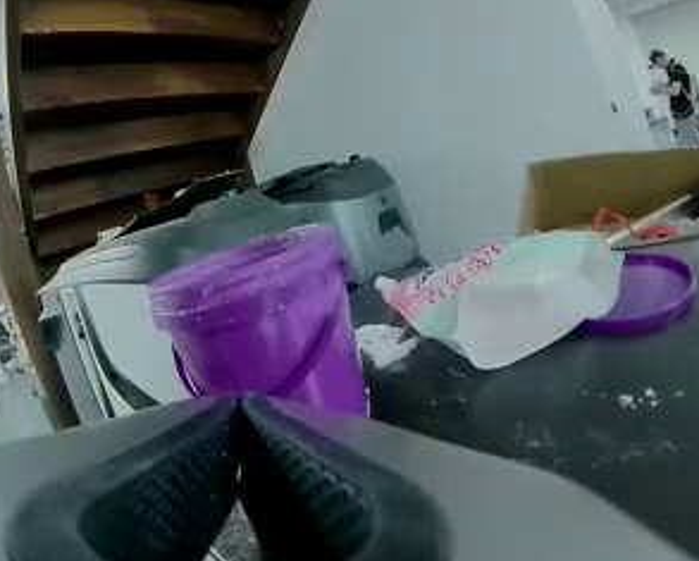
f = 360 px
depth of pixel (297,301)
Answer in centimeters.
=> Its depth is about 23.9 centimeters.
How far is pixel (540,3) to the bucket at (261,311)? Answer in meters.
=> Roughly 1.439 meters.
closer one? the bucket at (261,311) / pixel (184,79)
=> The bucket at (261,311).
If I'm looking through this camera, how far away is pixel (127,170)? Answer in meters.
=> Around 1.472 meters.
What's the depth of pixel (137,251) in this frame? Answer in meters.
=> Estimated at 0.554 meters.
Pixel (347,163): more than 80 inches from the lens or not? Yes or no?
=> No.
